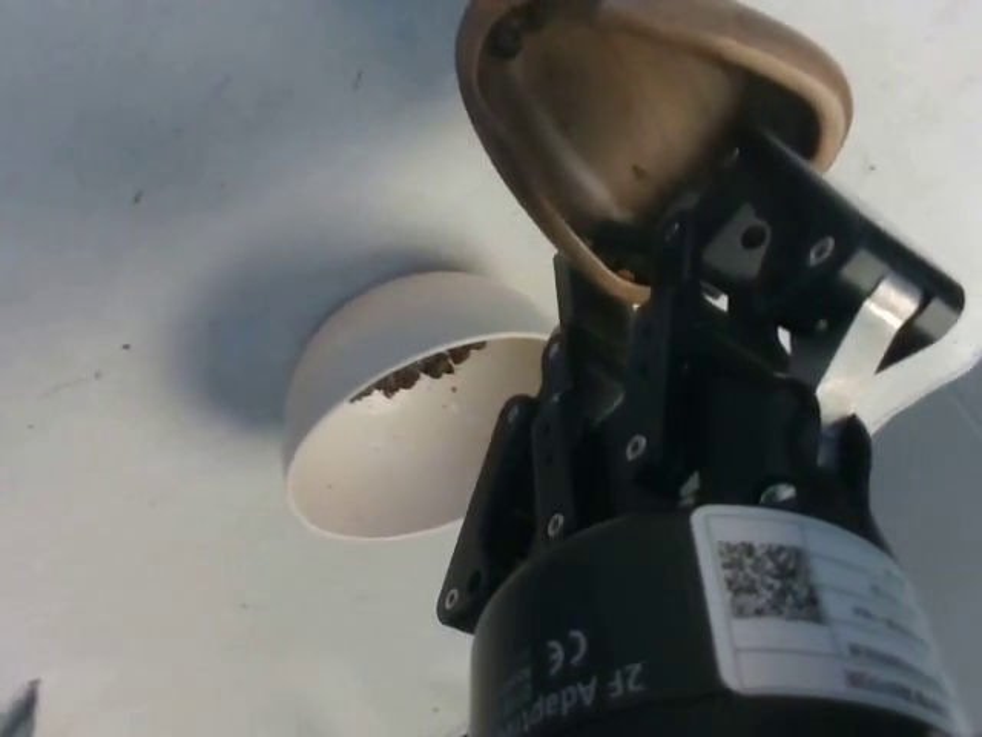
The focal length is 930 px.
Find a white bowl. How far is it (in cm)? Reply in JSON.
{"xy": [379, 467], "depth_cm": 38.1}
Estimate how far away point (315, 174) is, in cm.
29.2
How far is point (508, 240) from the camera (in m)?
0.350
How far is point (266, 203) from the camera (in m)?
0.293
